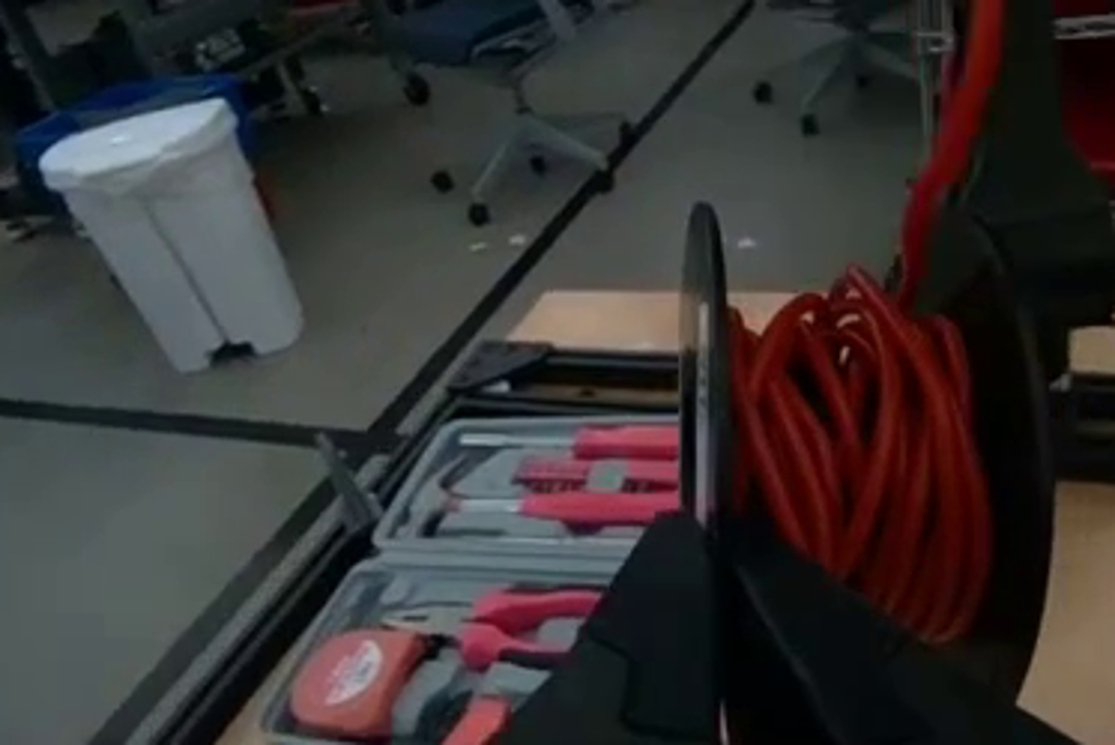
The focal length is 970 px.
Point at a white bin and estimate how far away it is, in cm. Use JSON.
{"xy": [147, 175], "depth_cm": 222.7}
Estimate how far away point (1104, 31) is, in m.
1.60
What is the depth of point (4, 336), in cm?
306.1
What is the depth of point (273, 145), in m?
4.08
